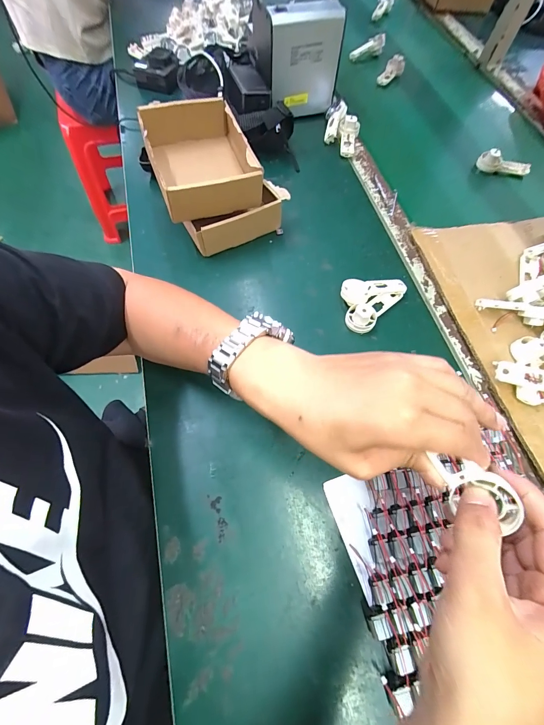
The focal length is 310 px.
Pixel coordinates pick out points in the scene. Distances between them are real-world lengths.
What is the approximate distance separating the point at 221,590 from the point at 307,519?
107 millimetres

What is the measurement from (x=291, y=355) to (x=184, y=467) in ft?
0.66

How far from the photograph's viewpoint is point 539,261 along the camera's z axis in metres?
0.47

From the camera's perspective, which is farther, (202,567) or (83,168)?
(83,168)

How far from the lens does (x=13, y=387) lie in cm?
22.1

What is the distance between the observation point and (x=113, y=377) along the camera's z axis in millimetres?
1139

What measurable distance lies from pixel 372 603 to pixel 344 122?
0.74m

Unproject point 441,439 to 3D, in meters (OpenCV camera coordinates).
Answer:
(0.098, 0.045, 0.180)

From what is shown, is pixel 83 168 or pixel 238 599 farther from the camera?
pixel 83 168

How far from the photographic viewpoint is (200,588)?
1.009 feet

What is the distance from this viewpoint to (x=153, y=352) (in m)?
0.33

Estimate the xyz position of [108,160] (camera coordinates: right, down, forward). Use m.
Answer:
(-0.741, -0.914, 1.410)

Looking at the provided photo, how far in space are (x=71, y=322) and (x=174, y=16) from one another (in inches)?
30.52

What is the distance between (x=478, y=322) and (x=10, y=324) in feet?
1.68

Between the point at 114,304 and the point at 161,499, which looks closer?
the point at 114,304

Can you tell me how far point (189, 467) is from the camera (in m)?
0.35

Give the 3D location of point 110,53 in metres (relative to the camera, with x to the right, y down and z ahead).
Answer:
(-0.445, -0.852, 0.856)

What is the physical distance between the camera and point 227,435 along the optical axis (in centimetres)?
36.8

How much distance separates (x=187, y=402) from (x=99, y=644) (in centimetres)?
22.2

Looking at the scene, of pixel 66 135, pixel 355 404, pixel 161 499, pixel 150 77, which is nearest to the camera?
pixel 355 404

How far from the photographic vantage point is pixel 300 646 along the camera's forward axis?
0.29 meters

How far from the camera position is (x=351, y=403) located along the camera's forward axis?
0.20m

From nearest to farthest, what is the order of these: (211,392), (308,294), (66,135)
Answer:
(211,392) → (308,294) → (66,135)
